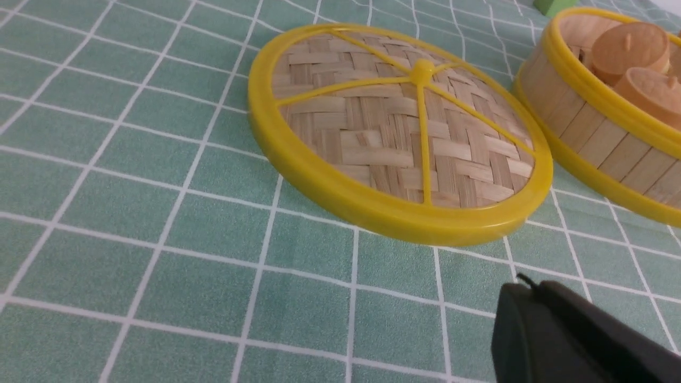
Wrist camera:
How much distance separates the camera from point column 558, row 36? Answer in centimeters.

37.6 centimeters

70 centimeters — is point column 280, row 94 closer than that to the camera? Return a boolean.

True

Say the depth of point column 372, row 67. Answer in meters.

0.337 meters

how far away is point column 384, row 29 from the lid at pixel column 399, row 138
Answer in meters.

0.164 meters

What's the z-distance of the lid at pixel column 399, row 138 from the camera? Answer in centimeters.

29.4 centimeters

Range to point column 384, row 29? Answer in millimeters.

416 millimeters

